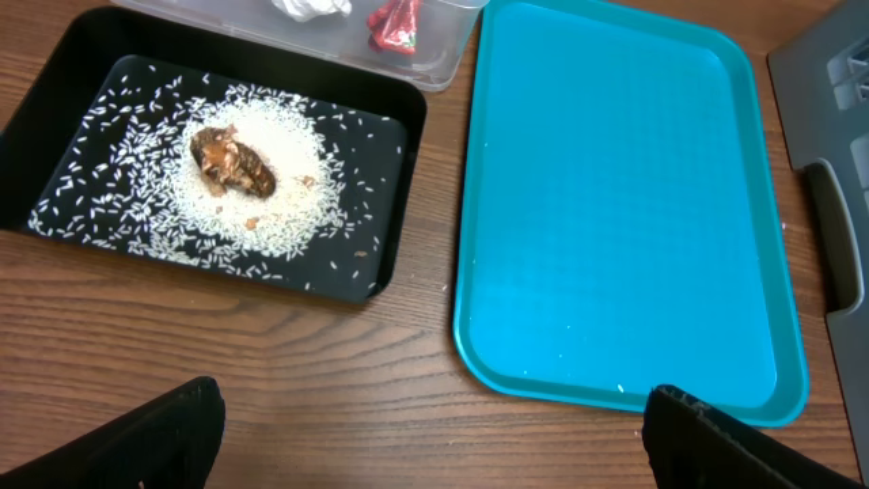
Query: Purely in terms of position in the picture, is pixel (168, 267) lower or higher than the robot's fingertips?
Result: higher
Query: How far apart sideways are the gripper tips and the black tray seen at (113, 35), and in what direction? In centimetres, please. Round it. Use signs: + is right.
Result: -25
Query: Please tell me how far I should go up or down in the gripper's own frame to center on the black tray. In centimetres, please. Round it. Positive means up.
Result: +7
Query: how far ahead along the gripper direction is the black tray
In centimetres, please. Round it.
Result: 31
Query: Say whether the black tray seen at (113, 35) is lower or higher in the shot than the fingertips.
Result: higher
